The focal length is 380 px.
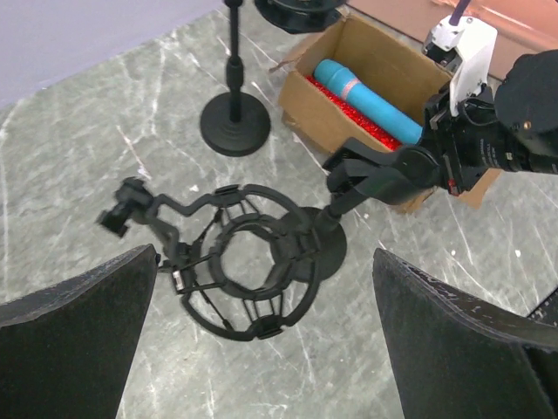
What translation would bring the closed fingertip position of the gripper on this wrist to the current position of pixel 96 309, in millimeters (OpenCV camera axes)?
(-43, 8, -49)

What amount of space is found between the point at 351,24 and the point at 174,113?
298 mm

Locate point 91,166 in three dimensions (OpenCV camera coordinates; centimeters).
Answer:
(-27.4, -6.3, 54.9)

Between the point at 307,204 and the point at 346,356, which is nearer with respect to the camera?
the point at 346,356

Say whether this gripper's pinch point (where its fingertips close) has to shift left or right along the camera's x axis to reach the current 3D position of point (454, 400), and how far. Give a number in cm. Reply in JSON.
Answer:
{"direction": "right", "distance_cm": 4.4}

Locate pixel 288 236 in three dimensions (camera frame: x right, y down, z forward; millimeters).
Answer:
(6, 18, 241)

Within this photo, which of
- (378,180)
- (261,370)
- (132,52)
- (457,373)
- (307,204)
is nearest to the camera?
(457,373)

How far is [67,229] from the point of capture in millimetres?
516

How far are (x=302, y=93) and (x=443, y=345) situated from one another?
1.517ft

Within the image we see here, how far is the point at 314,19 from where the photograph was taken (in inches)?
13.66

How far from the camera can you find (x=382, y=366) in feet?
1.65

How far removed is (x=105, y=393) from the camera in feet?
0.35

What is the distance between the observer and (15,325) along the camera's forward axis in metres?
0.07

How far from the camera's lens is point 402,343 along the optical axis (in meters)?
0.11

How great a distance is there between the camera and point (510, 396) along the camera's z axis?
0.202ft

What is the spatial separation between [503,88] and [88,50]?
0.58 meters

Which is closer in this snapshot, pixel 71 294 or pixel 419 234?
pixel 71 294

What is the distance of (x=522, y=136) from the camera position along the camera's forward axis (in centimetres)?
24.9

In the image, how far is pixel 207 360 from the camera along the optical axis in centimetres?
48.2

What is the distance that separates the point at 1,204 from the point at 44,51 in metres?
0.23

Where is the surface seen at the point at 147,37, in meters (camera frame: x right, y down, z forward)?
(-0.220, -0.288, 0.627)

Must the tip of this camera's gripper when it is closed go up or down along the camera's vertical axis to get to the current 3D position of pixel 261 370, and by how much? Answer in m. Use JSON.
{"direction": "down", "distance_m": 0.190}

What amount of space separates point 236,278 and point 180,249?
11.87 inches

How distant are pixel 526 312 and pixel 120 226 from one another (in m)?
0.58

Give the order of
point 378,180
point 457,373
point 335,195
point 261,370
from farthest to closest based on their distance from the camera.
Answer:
point 261,370 → point 335,195 → point 378,180 → point 457,373

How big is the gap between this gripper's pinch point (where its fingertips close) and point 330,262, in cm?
39.4

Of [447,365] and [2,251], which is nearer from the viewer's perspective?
[447,365]
